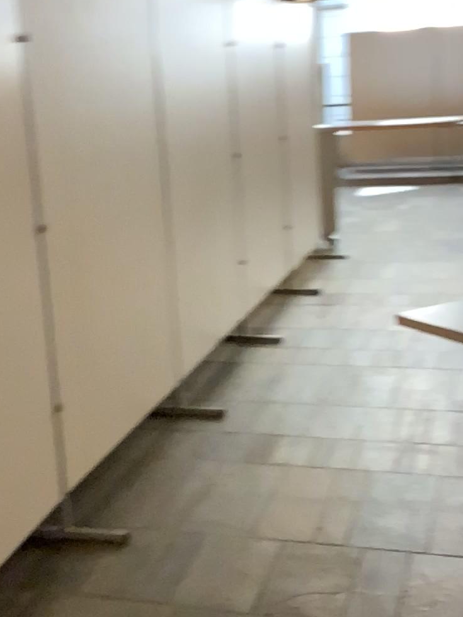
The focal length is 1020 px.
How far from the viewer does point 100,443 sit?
3783 millimetres

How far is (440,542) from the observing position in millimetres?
3306

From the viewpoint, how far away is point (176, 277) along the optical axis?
433 centimetres

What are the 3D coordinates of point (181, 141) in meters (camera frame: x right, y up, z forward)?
(-0.22, 0.71, 4.29)

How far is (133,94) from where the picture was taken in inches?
155

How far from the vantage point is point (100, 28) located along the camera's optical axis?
3.62 meters

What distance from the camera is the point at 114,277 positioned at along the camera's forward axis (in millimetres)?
3846

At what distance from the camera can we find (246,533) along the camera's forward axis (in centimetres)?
344

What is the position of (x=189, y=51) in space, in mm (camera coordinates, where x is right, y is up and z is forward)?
(-180, 1128, 4389)

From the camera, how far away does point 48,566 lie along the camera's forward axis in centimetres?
327

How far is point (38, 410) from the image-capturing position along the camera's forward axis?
10.8 ft

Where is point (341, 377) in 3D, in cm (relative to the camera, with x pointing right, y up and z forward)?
(53, -33, 497)
